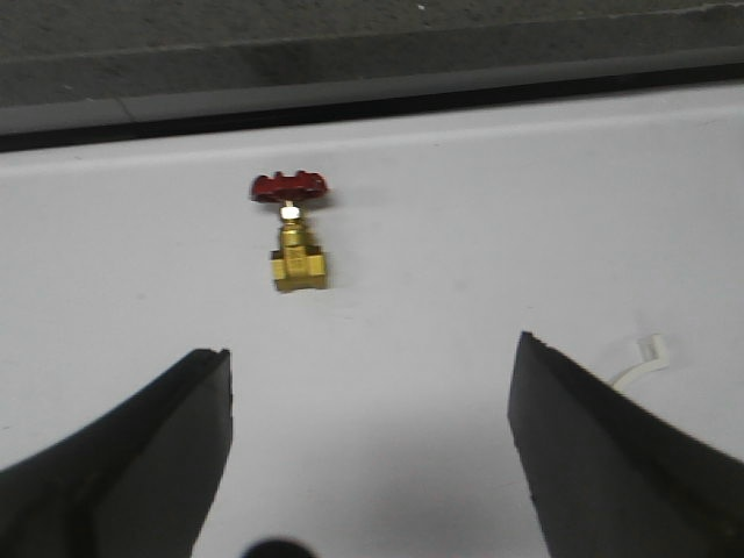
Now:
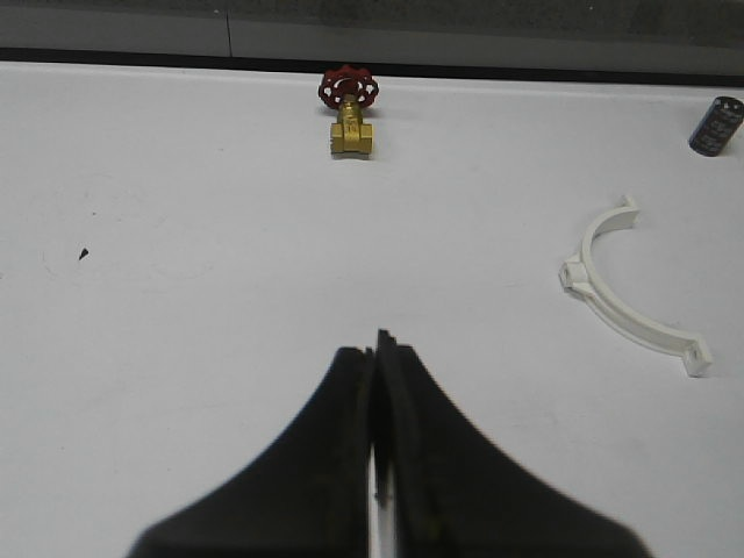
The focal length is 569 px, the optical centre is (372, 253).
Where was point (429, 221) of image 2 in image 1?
[401, 388]
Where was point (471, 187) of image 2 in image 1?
[455, 322]
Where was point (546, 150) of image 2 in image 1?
[556, 240]
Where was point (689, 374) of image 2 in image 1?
out of view
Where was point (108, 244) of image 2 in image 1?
hidden
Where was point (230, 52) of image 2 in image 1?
[132, 118]
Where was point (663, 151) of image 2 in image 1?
[712, 222]
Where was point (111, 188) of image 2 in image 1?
[9, 386]
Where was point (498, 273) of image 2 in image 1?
[484, 469]
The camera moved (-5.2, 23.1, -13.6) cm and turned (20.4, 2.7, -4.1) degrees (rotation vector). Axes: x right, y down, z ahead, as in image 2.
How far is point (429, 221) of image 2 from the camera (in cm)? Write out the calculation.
Same point in image 1: (401, 388)
Lens distortion: small
With the camera's turn undone = (401, 388) rotated by (-20.4, -2.7, 4.1) degrees = (357, 634)
Shift in y = 634 - 221 = 413 px
Pixels from centre = 634 - 253 = 381 px
Depth = (focal length × move down - pixels from centre × move ahead) / shift = (569 × 23.1 - 381 × (-13.6)) / 413 = (13143.9 - (-5181.6)) / 413 = 18325.5 / 413 = 44.4 cm
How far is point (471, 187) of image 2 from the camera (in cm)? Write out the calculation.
Same point in image 1: (455, 322)
Lens distortion: small
With the camera's turn undone = (455, 322) rotated by (-20.4, -2.7, 4.1) degrees = (422, 551)
Shift in y = 551 - 187 = 364 px
Pixels from centre = 551 - 253 = 298 px
Depth = (focal length × move down - pixels from centre × move ahead) / shift = (569 × 23.1 - 298 × (-13.6)) / 364 = (13143.9 - (-4052.8)) / 364 = 17196.7 / 364 = 47.2 cm
